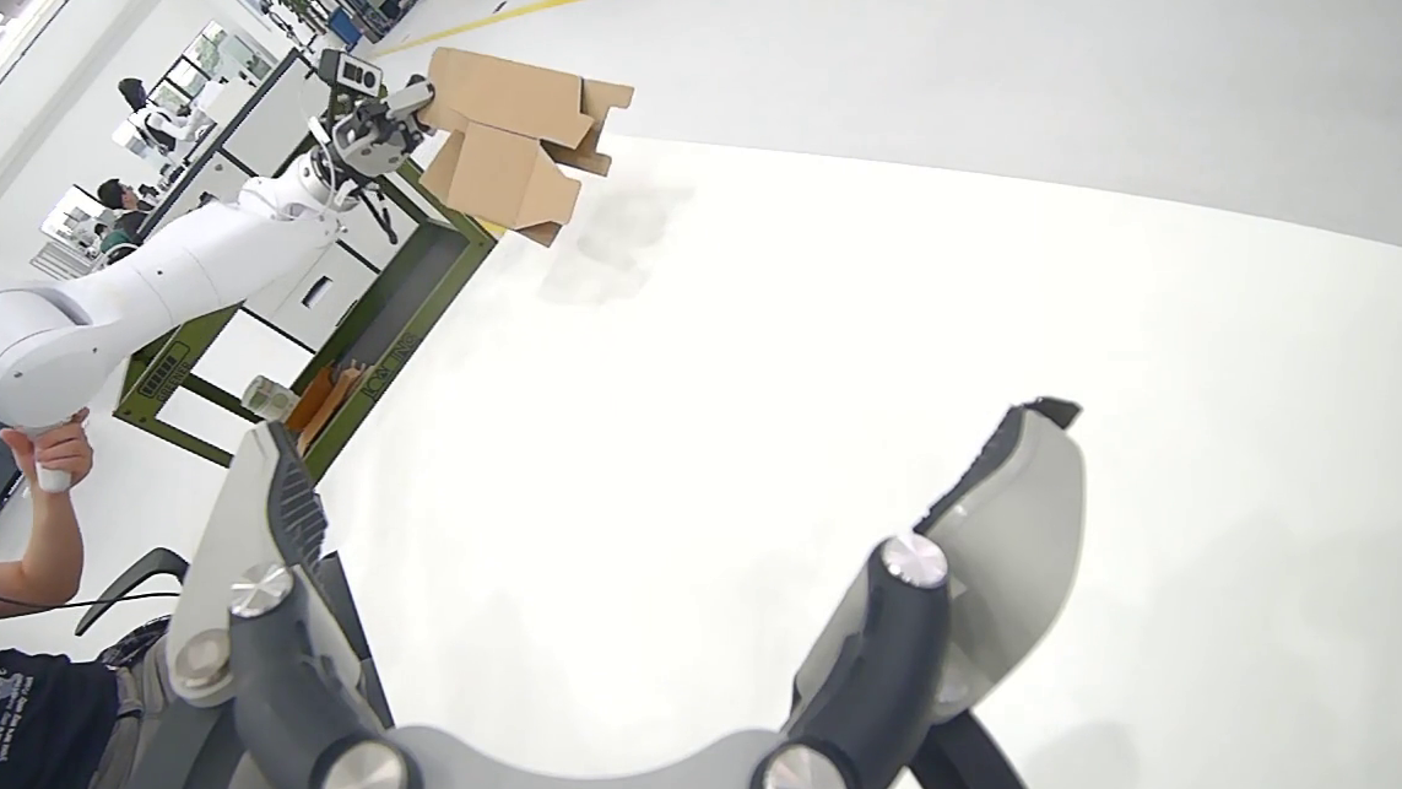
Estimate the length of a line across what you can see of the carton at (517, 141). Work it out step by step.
Actual size ≈ 15.8 cm
Opposite edges: (499, 225), (534, 66)
Size in pixels = √((534 − 499)² + (225 − 66)²) = 163 px
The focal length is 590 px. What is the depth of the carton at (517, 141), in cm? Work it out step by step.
Depth = focal length × actual size ÷ size in pixels = 590 × 15.8 ÷ 163 = 57.2 cm
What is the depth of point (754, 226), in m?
0.510
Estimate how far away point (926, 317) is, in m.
0.371
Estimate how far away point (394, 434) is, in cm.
69.7
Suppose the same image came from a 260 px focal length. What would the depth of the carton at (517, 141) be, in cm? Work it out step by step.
Depth = focal length × actual size ÷ size in pixels = 260 × 15.8 ÷ 163 = 25.2 cm
